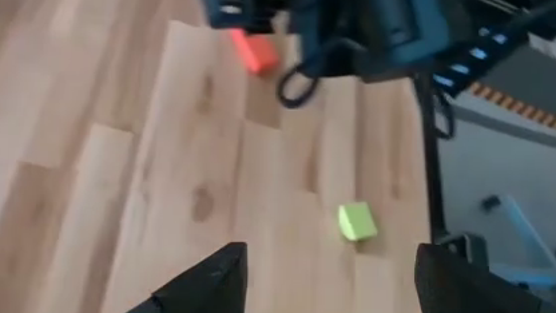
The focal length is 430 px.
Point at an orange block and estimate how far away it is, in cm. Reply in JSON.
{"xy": [257, 51], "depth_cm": 47.0}
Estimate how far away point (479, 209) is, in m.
1.70
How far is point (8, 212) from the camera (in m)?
0.34
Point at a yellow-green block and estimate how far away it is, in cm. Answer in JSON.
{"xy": [357, 226], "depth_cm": 42.7}
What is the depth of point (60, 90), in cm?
38.5
